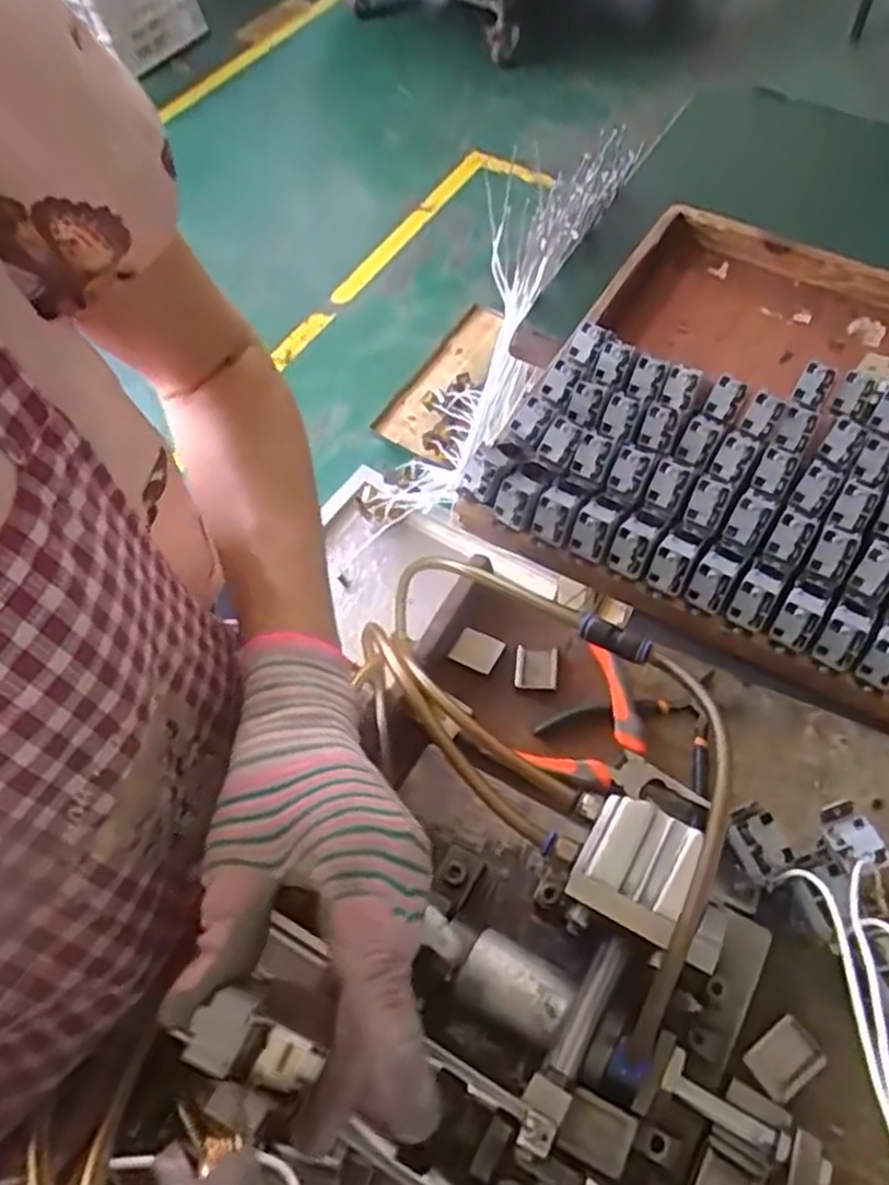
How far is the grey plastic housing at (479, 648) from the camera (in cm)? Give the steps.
Edges: (455, 641), (498, 661)
Real size ≈ 3.1 cm
Apparent size = √((498 - 455)² + (661 - 641)²) = 47 px
Focal length ≈ 780 px
Distance from the camera = focal length × real size / apparent size = 780 × 3.1 / 47 = 51.4 cm
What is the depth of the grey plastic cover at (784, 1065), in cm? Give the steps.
Edges: (759, 1085), (810, 1034)
Real size ≈ 3.7 cm
Apparent size = √((810 - 759)² + (1085 - 1034)²) = 72 px
Distance from the camera = focal length × real size / apparent size = 780 × 3.7 / 72 = 40.1 cm
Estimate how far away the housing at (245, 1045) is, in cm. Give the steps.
Edges: (180, 1038), (322, 1038)
Real size ≈ 4.8 cm
Apparent size = 322 - 180 = 142 px
Distance from the camera = focal length × real size / apparent size = 780 × 4.8 / 142 = 26.4 cm
